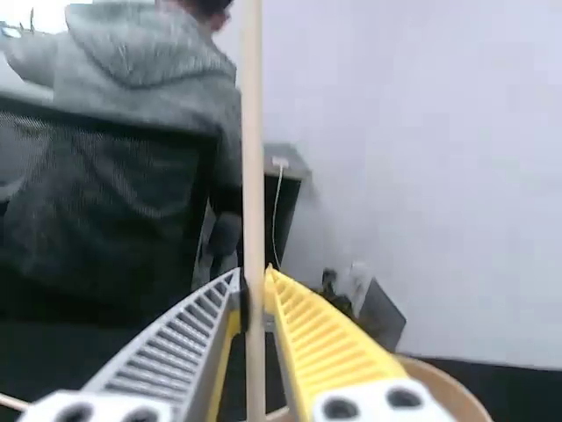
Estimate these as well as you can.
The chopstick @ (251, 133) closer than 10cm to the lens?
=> no
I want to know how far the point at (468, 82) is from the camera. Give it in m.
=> 1.117m
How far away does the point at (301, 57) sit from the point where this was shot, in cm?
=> 164.3cm
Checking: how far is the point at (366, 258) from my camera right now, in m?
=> 1.522m
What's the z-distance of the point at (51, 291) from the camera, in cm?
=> 76.6cm
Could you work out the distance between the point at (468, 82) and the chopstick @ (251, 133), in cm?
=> 117.7cm
